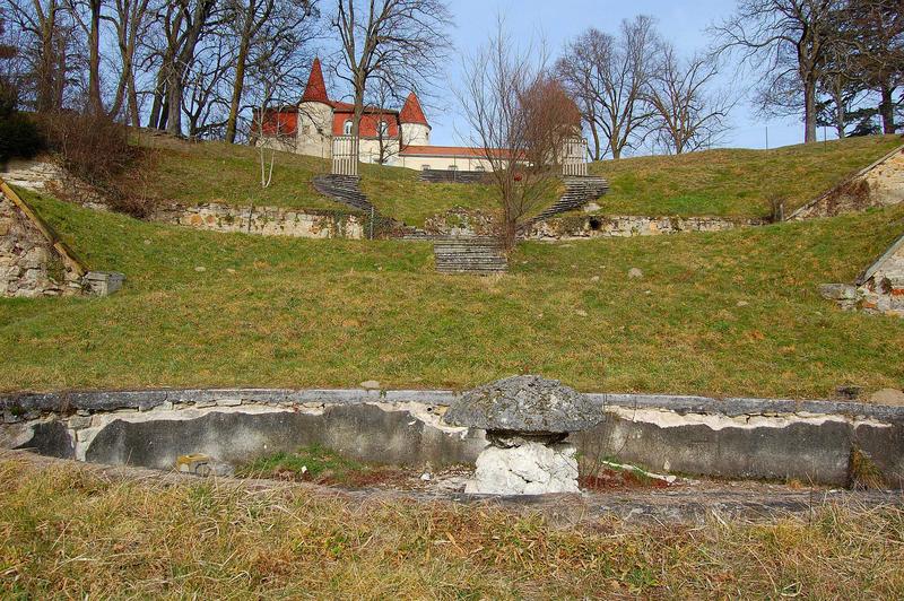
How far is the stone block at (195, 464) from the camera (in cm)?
575.0
